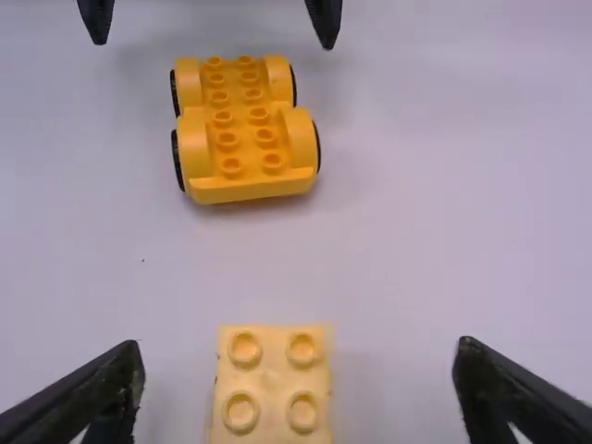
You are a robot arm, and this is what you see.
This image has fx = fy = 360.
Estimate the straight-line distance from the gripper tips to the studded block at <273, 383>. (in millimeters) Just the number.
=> 10
